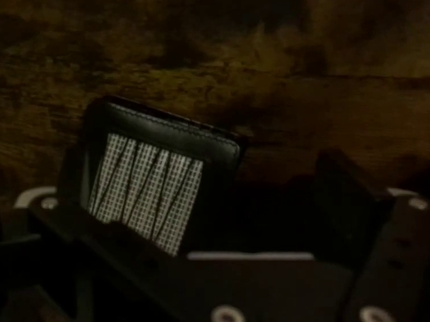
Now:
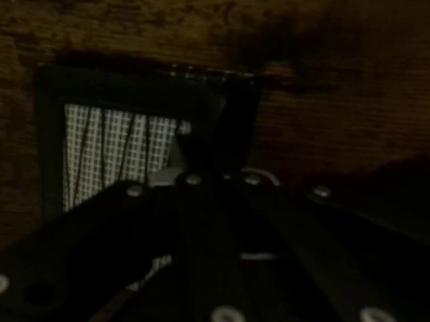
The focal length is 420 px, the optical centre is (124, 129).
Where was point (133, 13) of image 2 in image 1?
[140, 92]
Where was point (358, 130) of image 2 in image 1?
[297, 171]
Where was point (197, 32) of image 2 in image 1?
[186, 105]
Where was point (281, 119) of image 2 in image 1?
[245, 165]
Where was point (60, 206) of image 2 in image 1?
hidden
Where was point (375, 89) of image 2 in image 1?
[306, 144]
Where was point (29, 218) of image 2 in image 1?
hidden
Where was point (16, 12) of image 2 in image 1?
[51, 90]
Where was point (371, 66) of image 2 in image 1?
[303, 129]
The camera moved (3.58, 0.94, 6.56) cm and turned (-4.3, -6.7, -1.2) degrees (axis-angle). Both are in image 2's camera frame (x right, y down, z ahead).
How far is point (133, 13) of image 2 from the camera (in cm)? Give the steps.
Same point in image 1: (140, 92)
Lens distortion: small
Corrected for the turn = (140, 92) rotated by (4.3, 6.7, 1.2) degrees = (191, 60)
Shift in x = 191 - 133 = 58 px
Pixels from centre = 191 - 124 = 67 px
Depth = (focal length · move right - pixels from centre · move ahead) / shift = (420 · 3.58 - 67 · 6.56) / 58 = (1503.6 - 439.52) / 58 = 1064.08 / 58 = 18.3 cm
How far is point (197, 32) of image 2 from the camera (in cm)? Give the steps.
Same point in image 1: (186, 105)
Lens distortion: small
Corrected for the turn = (186, 105) rotated by (4.3, 6.7, 1.2) degrees = (239, 74)
Shift in x = 239 - 197 = 42 px
Pixels from centre = 239 - 124 = 115 px
Depth = (focal length · move right - pixels from centre · move ahead) / shift = (420 · 3.58 - 115 · 6.56) / 42 = (1503.6 - 754.4) / 42 = 749.2 / 42 = 17.8 cm
